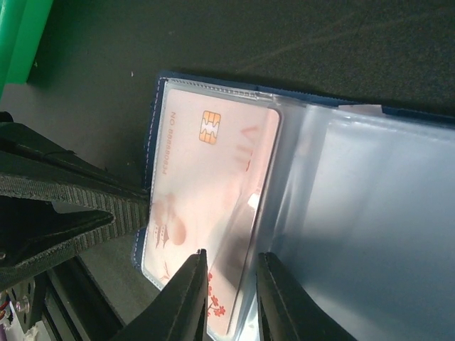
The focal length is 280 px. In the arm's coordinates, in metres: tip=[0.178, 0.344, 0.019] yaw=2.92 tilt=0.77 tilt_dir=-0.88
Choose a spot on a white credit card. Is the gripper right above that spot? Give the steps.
White credit card: at (215, 142)
Where the gripper would land: (236, 266)
Error right in the image ≈ -0.009 m
Error up in the image ≈ 0.043 m
Image right, in the arm's axes = (cos(yaw), sin(yaw)) = (cos(2.92), sin(2.92)) = (-0.976, 0.220)
Image up, in the arm's axes = (-sin(yaw), cos(yaw)) = (-0.220, -0.976)
Move = error right × image right + error up × image up = -0.009 × (-0.976, 0.220) + 0.043 × (-0.220, -0.976) = (-0.001, -0.044) m
New position = tip + move = (0.178, 0.344) + (-0.001, -0.044) = (0.177, 0.300) m
Distance to move = √((-0.001)² + (-0.044)²) = 0.044 m
Lined up (within 0.02 m)? 0.044 ≥ 0.02, so no
